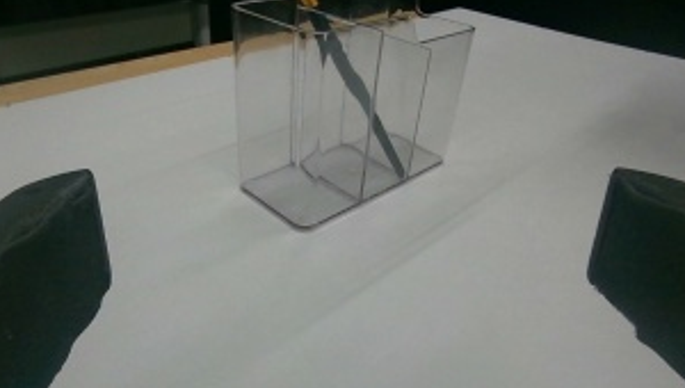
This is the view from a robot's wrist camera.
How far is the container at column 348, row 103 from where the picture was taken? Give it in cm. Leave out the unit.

24.8

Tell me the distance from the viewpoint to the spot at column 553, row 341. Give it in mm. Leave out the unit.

210

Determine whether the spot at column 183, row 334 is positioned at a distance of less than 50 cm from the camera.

Yes

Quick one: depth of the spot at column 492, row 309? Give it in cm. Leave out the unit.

22.3

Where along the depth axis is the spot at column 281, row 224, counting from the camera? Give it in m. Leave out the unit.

0.262

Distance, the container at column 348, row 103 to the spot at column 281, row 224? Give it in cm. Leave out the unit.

7.2

